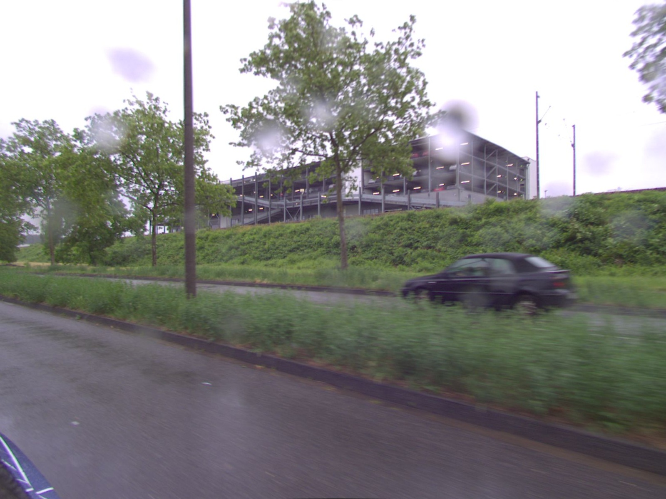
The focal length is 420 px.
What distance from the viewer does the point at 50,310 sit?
36.7ft

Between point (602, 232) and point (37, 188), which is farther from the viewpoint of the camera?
point (37, 188)

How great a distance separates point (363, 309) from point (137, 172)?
876 inches

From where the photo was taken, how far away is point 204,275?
70.1 feet

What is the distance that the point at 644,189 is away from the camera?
26.6 m

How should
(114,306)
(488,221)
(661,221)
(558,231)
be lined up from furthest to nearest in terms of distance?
1. (488,221)
2. (558,231)
3. (661,221)
4. (114,306)

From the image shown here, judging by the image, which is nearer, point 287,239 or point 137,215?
point 287,239

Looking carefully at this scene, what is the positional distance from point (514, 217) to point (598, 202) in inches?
211

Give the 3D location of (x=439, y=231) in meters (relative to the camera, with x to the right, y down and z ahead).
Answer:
(8.49, -1.39, 32.89)

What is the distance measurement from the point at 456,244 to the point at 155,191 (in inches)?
864

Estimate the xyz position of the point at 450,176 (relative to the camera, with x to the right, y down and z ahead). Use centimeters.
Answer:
(2057, -1248, 7197)

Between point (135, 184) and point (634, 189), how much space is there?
117 ft

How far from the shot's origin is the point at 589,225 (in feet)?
86.1

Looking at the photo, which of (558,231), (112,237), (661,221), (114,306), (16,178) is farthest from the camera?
(112,237)

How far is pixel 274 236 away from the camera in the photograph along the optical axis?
49.3 m

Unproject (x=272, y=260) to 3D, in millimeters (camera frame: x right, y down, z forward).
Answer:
(-5849, 1014, 40733)

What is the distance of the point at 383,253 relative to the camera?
34245mm

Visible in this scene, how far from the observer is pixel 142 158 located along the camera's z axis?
27690 millimetres

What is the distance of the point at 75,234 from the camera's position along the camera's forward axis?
6627 cm

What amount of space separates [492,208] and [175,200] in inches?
934

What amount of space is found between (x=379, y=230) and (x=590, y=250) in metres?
18.5

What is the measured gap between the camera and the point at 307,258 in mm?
39239

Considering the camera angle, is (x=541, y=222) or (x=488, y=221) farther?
(x=488, y=221)
